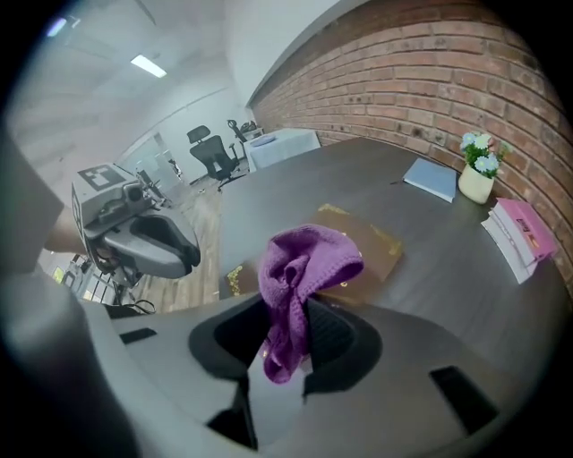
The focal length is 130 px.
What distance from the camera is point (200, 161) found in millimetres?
1769

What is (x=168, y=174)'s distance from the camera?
10.413 feet

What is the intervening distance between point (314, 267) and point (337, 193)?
0.281 metres

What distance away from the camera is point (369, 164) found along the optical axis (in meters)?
0.399

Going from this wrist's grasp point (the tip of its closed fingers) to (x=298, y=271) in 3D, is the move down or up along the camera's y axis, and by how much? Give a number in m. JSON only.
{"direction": "up", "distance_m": 0.019}

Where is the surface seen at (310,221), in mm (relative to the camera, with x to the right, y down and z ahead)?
(41, -9, 224)

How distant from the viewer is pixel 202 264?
4.303ft

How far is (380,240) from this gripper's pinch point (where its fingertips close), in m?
0.151

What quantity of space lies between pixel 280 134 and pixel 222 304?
1.491 m

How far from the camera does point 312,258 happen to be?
103 millimetres

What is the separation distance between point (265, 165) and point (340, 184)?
2.886 ft

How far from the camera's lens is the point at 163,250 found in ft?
0.327

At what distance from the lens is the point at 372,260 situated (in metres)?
0.148

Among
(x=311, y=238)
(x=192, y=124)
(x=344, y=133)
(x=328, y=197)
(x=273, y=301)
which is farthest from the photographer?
(x=192, y=124)

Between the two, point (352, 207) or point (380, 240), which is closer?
point (380, 240)

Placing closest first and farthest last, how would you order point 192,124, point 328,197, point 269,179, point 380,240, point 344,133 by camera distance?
1. point 380,240
2. point 328,197
3. point 269,179
4. point 344,133
5. point 192,124

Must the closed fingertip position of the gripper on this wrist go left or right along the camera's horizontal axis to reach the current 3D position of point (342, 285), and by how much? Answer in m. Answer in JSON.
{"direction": "right", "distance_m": 0.072}

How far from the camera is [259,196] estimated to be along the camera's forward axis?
16.45 inches

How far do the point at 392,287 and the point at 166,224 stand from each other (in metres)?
0.314

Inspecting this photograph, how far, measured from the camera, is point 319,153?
564 millimetres

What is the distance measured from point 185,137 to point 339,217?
4481mm

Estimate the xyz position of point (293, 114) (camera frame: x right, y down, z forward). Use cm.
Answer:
(8.2, -121.1, 121.1)

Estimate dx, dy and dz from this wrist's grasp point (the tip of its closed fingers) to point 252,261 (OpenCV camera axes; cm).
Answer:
(-4.4, 0.0, 9.2)

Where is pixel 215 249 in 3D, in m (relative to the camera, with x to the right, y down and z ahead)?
(-0.801, 0.254, 1.427)

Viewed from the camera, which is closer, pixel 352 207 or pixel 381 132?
pixel 352 207

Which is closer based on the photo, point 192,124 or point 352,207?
point 352,207

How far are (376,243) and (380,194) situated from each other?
0.642ft
